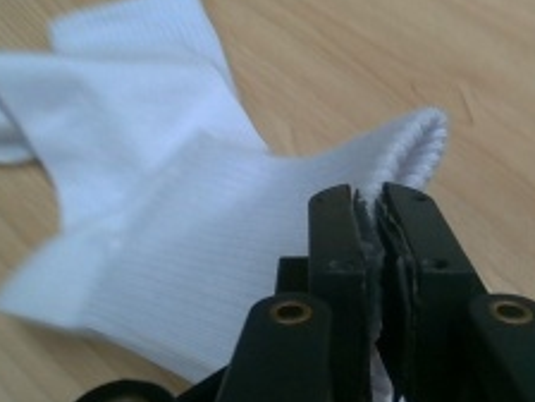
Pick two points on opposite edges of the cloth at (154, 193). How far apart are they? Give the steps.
True size ≈ 12.6 cm
Edges: (86, 331), (224, 55)
Apparent size = √((224 − 86)² + (331 − 55)²) = 309 px
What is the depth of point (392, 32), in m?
0.24
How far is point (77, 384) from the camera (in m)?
0.18
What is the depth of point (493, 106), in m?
0.22
